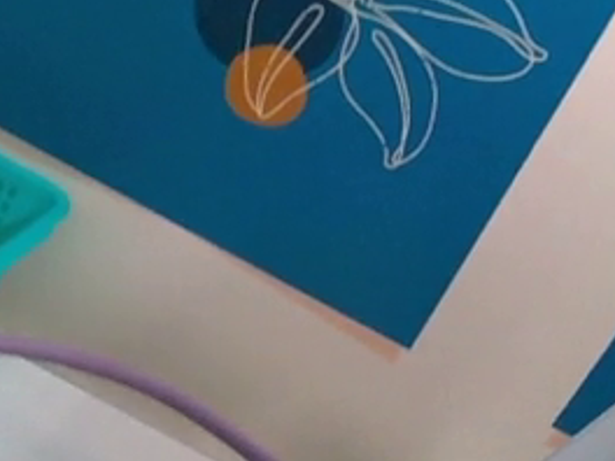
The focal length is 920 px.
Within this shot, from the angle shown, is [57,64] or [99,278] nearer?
[57,64]

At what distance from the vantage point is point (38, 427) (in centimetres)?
64.1

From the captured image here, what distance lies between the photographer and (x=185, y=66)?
0.673 m

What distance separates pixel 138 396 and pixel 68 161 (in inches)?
7.75

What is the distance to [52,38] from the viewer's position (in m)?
0.687

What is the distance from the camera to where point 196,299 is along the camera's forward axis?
73.4 centimetres

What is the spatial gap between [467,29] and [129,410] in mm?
388

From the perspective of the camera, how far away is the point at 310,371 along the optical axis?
2.412ft

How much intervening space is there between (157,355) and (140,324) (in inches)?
1.15

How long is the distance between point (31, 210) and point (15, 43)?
0.129m

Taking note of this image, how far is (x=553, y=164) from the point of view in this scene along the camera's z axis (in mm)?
643

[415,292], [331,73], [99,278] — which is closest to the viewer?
[331,73]

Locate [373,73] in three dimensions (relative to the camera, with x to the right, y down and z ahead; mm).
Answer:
(47, -111, 647)

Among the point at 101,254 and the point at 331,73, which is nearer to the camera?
the point at 331,73

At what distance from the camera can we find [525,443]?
2.364 feet

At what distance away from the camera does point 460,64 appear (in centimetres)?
63.2

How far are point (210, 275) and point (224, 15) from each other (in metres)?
0.204

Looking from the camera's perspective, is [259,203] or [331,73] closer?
[331,73]

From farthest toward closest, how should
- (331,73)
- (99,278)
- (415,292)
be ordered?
(99,278)
(415,292)
(331,73)

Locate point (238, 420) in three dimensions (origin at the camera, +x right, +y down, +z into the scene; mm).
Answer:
(-57, 157, 762)

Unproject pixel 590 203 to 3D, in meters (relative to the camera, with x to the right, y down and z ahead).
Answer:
(0.199, -0.019, 0.647)

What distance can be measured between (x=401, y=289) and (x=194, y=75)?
223mm

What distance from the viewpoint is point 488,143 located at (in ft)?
2.124
